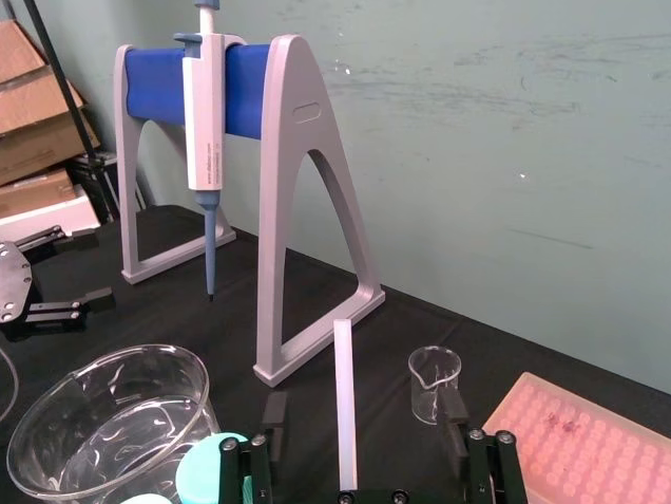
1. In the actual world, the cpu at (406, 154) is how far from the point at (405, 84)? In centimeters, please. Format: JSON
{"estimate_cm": null}
2. How far is the point at (73, 146) from where the picture was taken? In centimeters, please. Format: JSON
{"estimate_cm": 154.9}
3. Is the point at (82, 107) at a shallower depth than the rod at (345, 399)? Format: JSON
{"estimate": false}
4. For the point at (207, 350) and the point at (524, 411), which is farther from the camera? Format: JSON
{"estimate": "point at (207, 350)"}
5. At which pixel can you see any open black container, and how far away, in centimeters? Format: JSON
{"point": null, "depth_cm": null}
